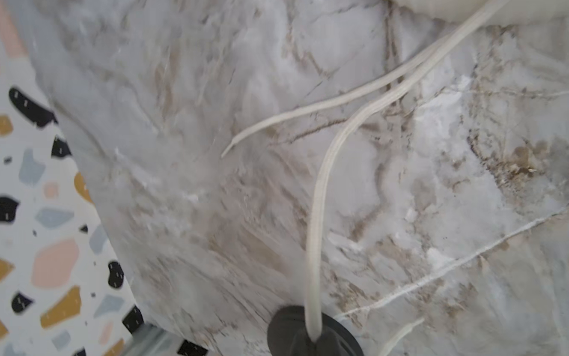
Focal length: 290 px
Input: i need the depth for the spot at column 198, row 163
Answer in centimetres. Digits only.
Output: 27.9
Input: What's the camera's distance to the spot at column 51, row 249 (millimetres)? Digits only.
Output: 408
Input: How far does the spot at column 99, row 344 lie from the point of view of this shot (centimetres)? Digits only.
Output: 47.4
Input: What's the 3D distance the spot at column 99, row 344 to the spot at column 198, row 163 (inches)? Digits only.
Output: 14.9
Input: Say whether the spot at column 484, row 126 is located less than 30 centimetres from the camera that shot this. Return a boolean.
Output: True
